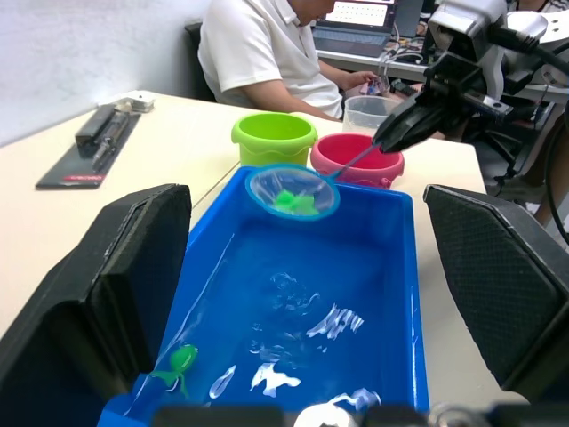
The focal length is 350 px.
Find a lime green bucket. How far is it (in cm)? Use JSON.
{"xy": [271, 128], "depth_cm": 50.4}
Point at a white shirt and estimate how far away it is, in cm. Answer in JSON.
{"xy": [253, 40], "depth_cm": 83.6}
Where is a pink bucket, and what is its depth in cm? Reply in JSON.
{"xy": [376, 171], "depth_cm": 35.0}
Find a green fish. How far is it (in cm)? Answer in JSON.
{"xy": [182, 358], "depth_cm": 25.8}
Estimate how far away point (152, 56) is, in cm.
89.3
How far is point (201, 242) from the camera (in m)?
0.297
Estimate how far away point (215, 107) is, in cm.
78.7
